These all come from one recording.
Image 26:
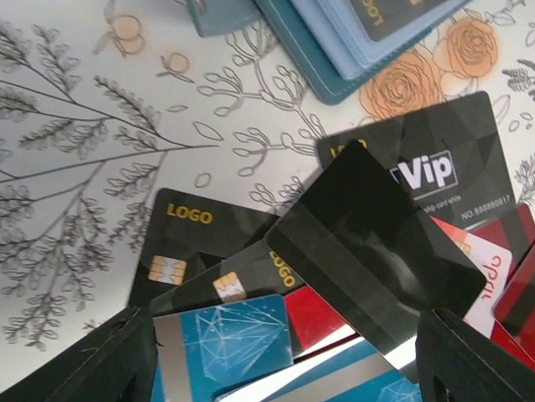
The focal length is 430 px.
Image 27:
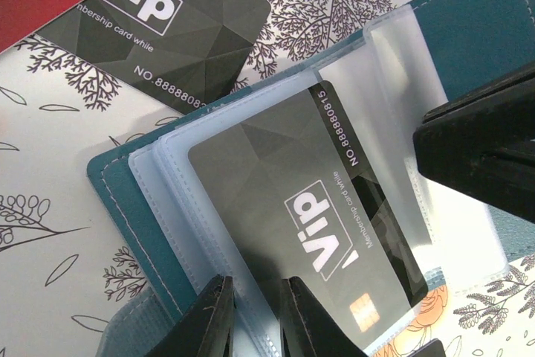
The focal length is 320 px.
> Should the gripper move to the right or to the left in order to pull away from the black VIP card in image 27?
right
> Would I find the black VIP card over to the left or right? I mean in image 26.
right
